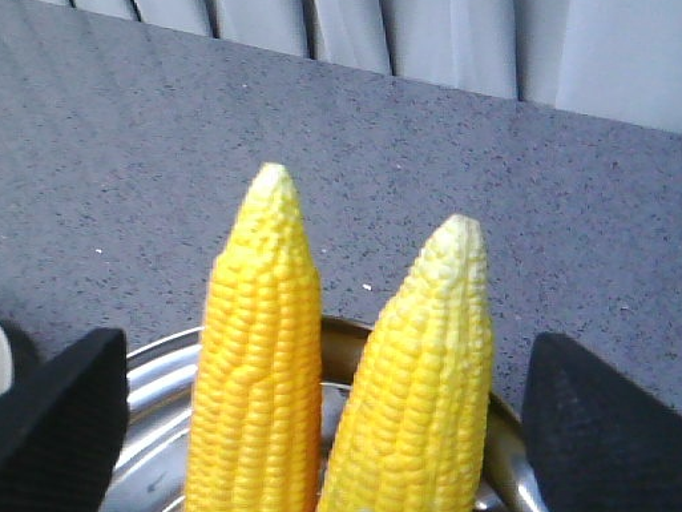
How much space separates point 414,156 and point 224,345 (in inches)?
12.73

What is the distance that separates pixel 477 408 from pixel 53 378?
136 mm

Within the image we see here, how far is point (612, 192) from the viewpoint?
45.0cm

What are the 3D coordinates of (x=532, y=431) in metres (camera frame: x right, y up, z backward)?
(0.035, -0.032, -0.124)

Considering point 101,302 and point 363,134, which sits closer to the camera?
point 101,302

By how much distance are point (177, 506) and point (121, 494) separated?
28mm

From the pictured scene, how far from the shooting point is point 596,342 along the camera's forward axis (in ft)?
1.255

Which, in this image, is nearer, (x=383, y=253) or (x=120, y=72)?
(x=383, y=253)

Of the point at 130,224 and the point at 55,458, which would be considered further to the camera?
the point at 130,224

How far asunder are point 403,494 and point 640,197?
32.3 cm

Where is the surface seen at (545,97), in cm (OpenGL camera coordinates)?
(16.2, 12.5, -52.0)

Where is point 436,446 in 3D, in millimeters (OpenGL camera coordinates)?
(27, -55, -196)

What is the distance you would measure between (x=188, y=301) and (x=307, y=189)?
126 mm

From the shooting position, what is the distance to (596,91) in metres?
0.481

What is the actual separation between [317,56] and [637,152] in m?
0.310

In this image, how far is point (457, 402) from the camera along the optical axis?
0.195 metres

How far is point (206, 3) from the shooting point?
2.205 feet

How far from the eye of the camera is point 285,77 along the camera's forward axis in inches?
24.19

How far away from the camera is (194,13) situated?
2.239 feet

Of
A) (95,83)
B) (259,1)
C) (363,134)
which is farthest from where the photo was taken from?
(95,83)

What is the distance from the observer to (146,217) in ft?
1.722

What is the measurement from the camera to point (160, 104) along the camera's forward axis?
62.6 cm

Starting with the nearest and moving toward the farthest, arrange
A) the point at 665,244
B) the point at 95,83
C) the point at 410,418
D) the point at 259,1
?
the point at 410,418, the point at 665,244, the point at 259,1, the point at 95,83
